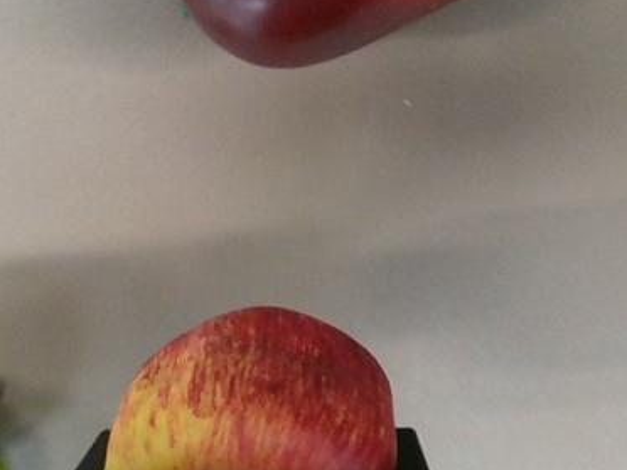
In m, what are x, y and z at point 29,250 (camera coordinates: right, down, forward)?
(-0.094, 0.005, 0.214)

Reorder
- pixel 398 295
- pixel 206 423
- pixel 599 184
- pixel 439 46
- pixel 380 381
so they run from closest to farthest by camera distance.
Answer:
pixel 206 423, pixel 380 381, pixel 439 46, pixel 599 184, pixel 398 295

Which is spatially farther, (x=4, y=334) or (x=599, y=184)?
(x=4, y=334)

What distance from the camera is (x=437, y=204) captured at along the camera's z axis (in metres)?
0.205

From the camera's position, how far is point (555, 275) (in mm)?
221

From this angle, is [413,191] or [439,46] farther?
[413,191]

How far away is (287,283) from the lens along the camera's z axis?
222mm

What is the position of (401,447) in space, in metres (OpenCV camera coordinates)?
(0.019, 0.047, 0.146)

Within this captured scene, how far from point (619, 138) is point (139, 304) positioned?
0.163 m

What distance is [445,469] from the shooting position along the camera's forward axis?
10.78 inches

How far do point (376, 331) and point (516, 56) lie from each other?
0.343ft

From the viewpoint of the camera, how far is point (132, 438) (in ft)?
0.413

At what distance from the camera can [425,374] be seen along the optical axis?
245 millimetres

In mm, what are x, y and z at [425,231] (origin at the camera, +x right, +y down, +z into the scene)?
(36, -1, 211)

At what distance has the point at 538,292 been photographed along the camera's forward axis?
22.4 cm

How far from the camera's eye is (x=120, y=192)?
0.202 meters

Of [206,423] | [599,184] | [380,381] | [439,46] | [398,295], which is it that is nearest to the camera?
[206,423]

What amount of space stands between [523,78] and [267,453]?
0.411 ft

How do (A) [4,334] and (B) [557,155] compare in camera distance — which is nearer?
(B) [557,155]

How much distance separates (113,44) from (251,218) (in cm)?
6.6

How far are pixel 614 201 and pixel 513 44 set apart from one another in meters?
0.063

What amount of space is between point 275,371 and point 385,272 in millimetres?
92

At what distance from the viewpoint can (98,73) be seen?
18.2 cm
